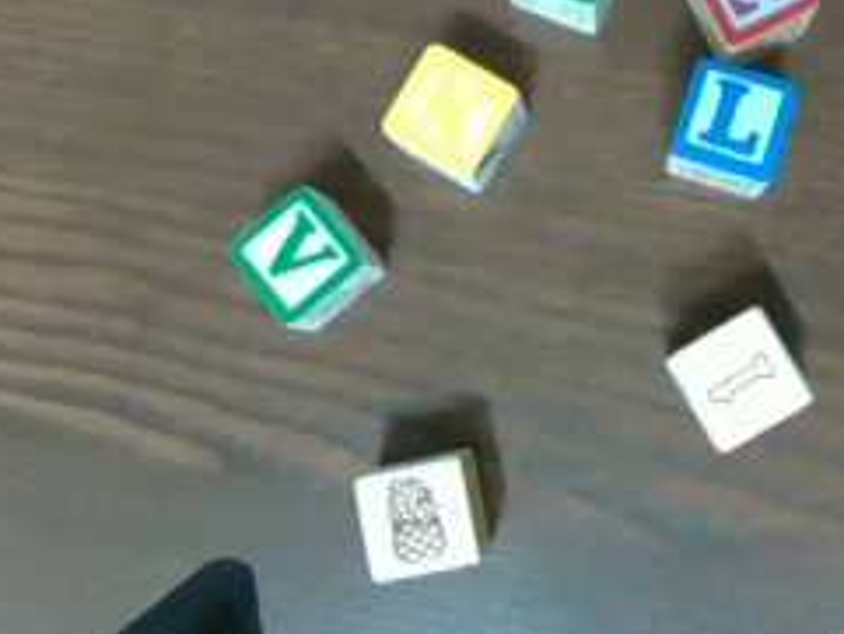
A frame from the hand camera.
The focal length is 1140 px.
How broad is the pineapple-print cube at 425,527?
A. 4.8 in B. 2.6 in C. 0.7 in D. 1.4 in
D
